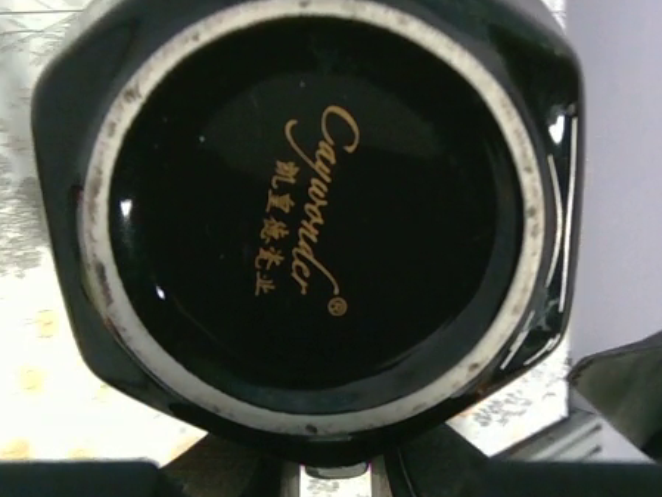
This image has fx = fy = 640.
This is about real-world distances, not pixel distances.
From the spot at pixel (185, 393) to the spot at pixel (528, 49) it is 0.055 m.
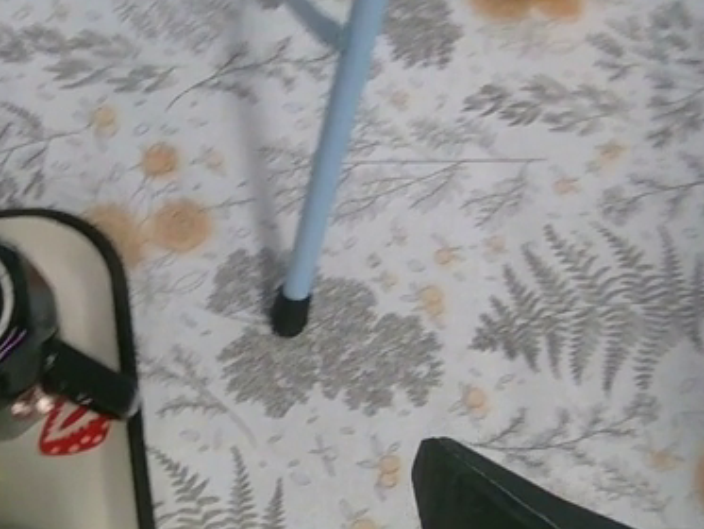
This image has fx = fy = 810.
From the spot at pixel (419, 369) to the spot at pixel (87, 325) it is 0.177 m.
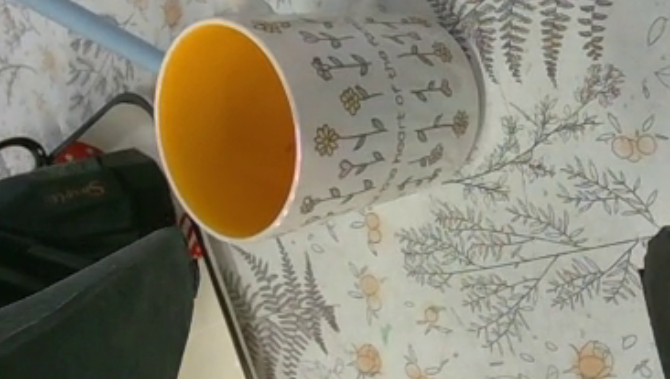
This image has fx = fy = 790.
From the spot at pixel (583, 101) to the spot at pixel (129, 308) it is 0.250 m.
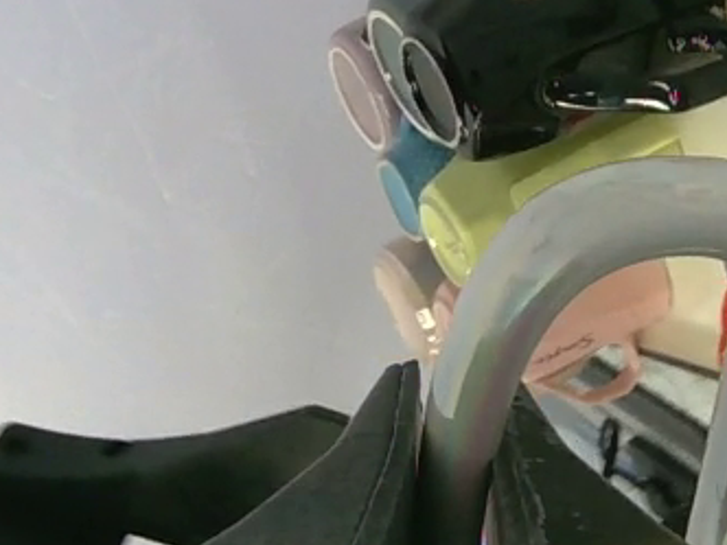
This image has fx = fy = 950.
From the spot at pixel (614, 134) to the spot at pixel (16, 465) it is 0.255 m.
